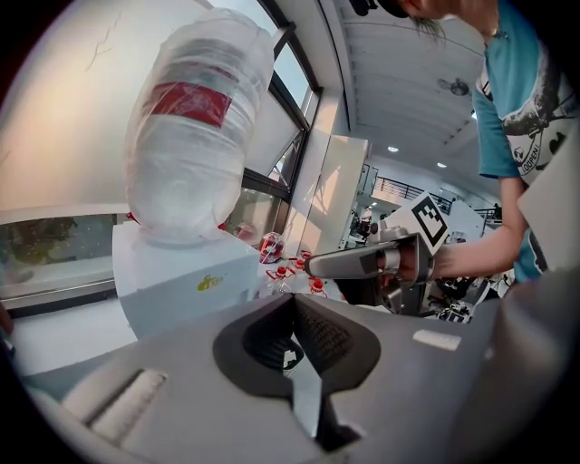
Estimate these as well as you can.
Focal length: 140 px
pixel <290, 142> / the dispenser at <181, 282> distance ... 1583 millimeters
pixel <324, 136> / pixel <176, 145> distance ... 1617 millimeters
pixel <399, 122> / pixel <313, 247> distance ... 2582 millimeters
